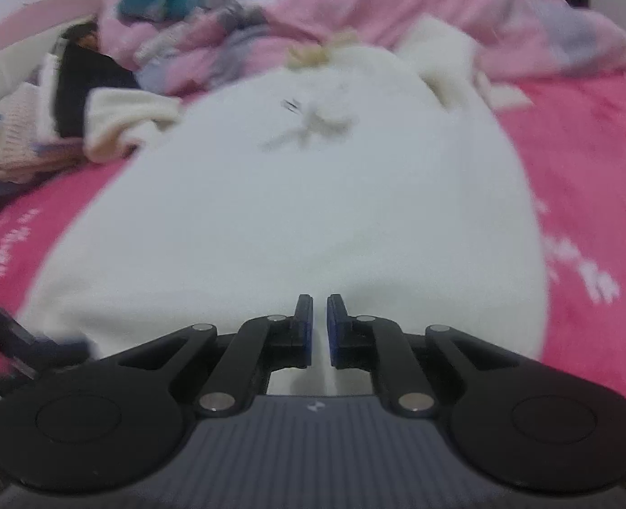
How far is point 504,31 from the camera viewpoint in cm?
32.1

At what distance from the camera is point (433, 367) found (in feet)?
0.251

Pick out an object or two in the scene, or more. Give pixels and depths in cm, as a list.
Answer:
- pink floral sheet [604,198]: 14.7 cm

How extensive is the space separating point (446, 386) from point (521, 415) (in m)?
0.022

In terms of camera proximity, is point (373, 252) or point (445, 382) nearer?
point (445, 382)

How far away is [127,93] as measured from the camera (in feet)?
1.280

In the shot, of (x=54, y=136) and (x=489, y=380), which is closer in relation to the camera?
(x=489, y=380)

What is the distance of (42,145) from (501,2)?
0.738 meters

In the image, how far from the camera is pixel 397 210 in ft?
0.533

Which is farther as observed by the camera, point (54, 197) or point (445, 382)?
point (54, 197)

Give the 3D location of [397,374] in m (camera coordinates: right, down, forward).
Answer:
(0.018, 0.025, 0.066)

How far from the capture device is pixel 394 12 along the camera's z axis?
37.6 cm

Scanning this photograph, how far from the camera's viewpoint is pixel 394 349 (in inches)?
3.06

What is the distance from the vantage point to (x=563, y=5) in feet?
0.919

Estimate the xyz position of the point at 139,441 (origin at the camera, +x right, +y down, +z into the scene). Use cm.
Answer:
(-2.7, 3.0, 4.2)

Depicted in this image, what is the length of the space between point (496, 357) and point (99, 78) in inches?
26.53

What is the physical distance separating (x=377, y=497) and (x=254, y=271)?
0.442 ft

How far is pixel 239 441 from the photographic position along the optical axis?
1.83 inches
